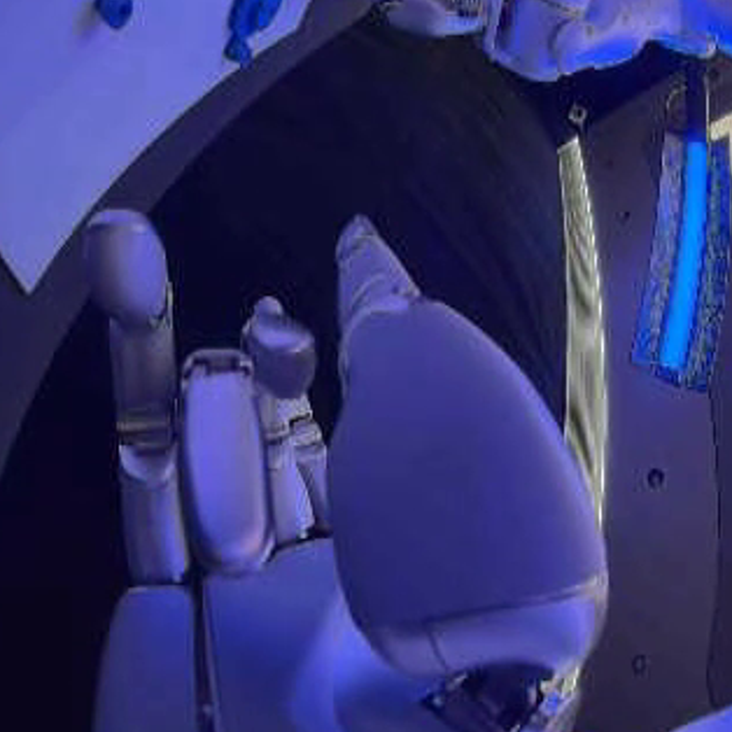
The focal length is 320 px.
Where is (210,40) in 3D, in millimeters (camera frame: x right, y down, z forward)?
(-124, -207, 182)

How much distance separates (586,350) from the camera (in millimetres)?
1596

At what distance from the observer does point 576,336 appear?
5.510ft

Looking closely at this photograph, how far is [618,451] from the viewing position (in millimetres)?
1246

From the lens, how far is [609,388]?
1404mm

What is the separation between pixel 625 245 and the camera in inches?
62.61

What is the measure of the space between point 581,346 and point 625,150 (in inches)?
59.66

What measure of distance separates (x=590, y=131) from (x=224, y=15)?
3.362 metres

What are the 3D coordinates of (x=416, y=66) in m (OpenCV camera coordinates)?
(0.237, -1.116, 1.210)

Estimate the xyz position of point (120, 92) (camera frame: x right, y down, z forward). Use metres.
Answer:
(-0.150, -0.132, 0.129)

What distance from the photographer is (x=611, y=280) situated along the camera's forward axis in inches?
63.33

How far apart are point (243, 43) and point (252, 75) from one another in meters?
0.130

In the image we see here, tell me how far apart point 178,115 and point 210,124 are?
108 millimetres

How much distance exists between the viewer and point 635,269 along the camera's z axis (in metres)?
1.490

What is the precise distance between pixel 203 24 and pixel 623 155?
2.951m

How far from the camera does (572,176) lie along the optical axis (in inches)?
87.46

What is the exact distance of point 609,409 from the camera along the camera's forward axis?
4.478ft

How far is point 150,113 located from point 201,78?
63mm
